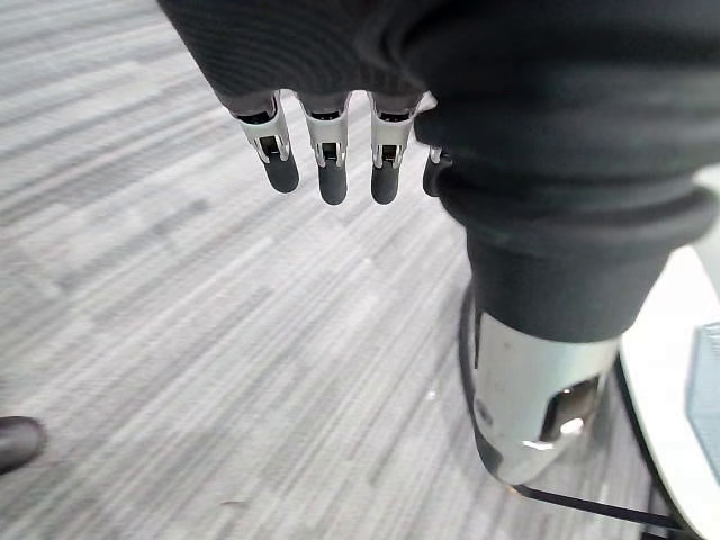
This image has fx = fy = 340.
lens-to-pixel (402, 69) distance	0.07 m
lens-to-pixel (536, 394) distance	0.08 m
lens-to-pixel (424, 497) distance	0.75 m
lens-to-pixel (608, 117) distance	0.05 m
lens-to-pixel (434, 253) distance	0.99 m
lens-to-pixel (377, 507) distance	0.68 m
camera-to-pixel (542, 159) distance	0.05 m
